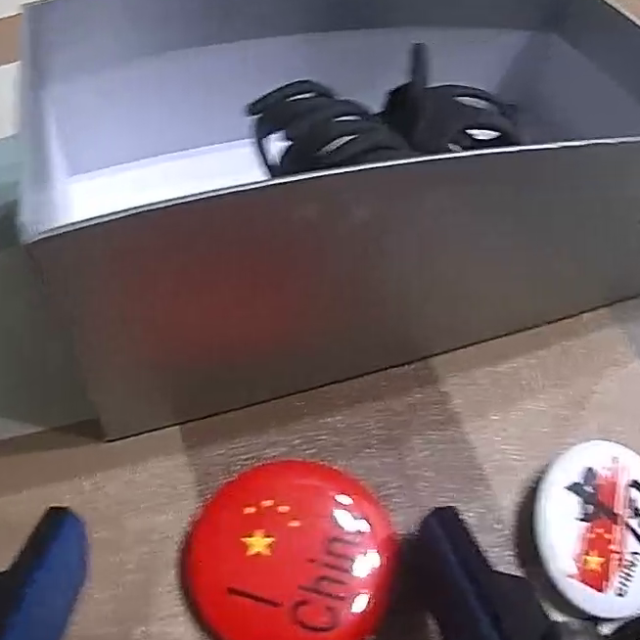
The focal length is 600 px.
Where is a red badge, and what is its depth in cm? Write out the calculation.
Pixel: (291, 549)
Opposite edges: (189, 538), (388, 588)
Size in the image = √((388 − 189)² + (588 − 538)²) = 205 px
True size ≈ 4.1 cm
Distance from the camera = focal length × true size / size in the image = 600 × 4.1 / 205 = 12.0 cm
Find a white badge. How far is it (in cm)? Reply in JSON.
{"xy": [606, 536], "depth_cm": 11.4}
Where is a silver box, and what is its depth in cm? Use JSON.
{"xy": [209, 289], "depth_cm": 10.2}
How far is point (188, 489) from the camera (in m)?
0.129
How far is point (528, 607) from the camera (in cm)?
8.0
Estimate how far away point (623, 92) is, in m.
0.155
